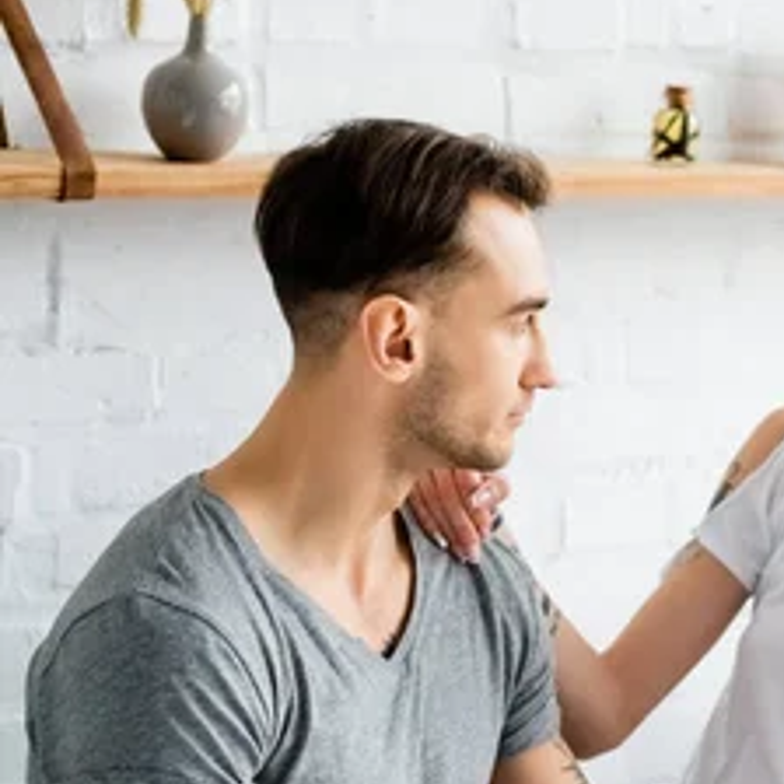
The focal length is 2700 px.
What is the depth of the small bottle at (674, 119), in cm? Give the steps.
Opposite edges: (673, 84), (673, 162)
Physical size ≈ 7.7 cm
Size in the image = 162 - 84 = 78 px
Depth = focal length * physical size / size in the image = 2700 * 7.7 / 78 = 266.5 cm
